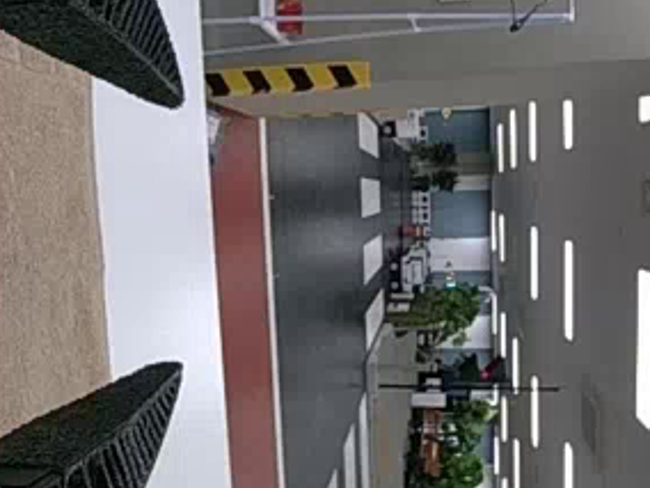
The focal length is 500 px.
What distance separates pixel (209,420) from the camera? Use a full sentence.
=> Relative to the camera, pixel (209,420) sits at a depth of 64 cm.
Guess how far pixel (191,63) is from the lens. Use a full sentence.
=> In camera coordinates, pixel (191,63) has a depth of 59 cm.
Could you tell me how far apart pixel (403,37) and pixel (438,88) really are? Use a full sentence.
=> Pixel (403,37) and pixel (438,88) sit about 34 cm from each other.
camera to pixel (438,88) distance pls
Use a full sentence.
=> The depth of pixel (438,88) is 223 cm.
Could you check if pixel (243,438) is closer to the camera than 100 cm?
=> no
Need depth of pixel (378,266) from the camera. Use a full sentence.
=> Pixel (378,266) sits 835 cm from the camera.
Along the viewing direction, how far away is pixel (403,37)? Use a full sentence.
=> The distance from the camera to pixel (403,37) is 199 cm.
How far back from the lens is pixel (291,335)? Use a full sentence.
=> In this image, the depth of pixel (291,335) is roughly 378 cm.
